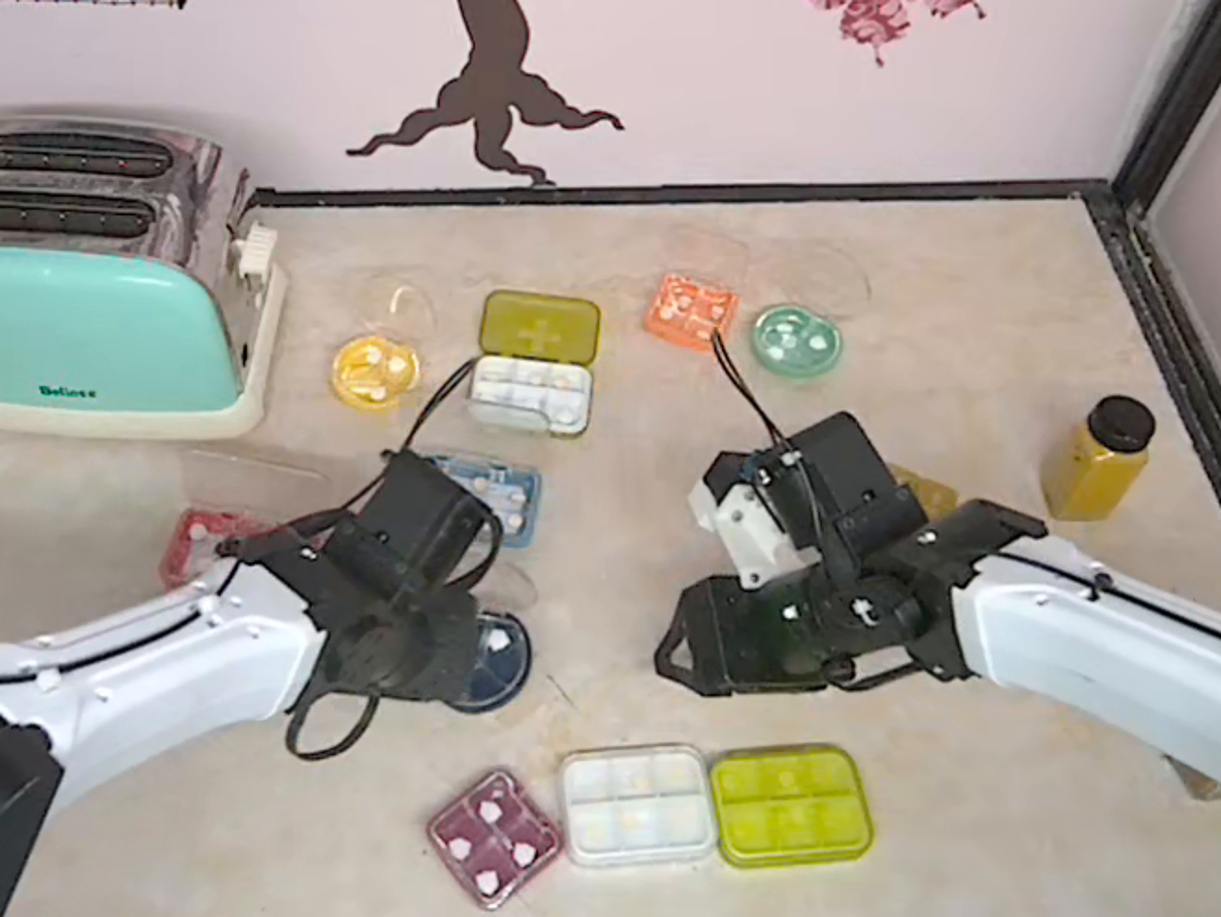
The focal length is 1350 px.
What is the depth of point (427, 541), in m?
0.722
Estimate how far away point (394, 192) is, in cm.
127.0
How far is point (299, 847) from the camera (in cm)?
86.6
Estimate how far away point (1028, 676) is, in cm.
60.8
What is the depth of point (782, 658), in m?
0.776
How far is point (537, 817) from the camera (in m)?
0.862
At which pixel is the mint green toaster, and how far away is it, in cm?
(86, 279), 97.8 cm
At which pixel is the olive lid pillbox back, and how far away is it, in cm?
(533, 368), 110.3 cm
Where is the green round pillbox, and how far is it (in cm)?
(791, 340), 112.7 cm
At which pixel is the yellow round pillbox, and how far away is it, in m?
(375, 374), 1.096 m
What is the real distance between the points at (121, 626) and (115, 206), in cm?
49.0
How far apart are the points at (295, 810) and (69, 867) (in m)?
0.147
